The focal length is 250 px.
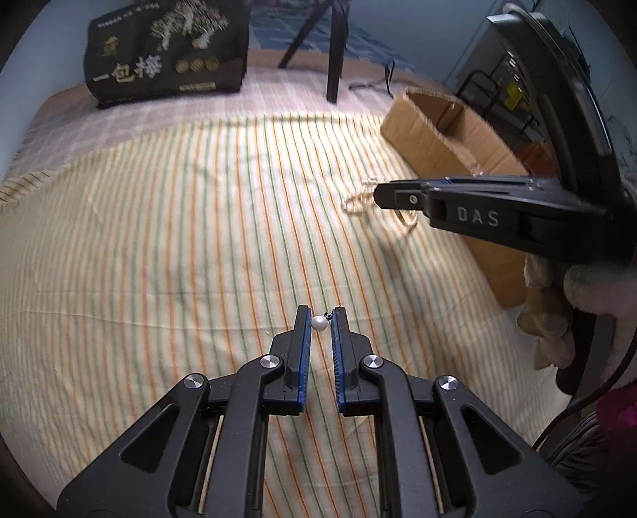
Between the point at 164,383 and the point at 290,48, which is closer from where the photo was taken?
the point at 164,383

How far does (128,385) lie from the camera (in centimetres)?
10.0

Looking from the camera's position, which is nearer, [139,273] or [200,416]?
[200,416]

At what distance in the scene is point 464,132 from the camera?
304 millimetres

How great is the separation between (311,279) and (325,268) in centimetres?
1.3

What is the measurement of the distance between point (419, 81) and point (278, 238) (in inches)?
22.90

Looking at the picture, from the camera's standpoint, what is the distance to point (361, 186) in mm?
220

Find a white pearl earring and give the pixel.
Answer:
(319,323)

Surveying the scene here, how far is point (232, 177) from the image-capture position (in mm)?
188

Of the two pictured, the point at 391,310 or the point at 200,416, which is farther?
the point at 391,310

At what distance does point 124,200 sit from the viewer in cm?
15.1

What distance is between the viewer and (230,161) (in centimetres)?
19.4

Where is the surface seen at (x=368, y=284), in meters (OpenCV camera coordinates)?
(0.035, 0.024, 0.173)

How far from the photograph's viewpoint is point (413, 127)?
8.49 inches

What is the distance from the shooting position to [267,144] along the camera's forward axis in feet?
0.701

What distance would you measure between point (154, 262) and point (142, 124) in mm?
179

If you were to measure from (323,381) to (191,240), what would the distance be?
0.129 metres

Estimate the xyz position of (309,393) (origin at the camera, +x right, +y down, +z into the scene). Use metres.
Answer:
(-0.006, 0.087, 0.132)
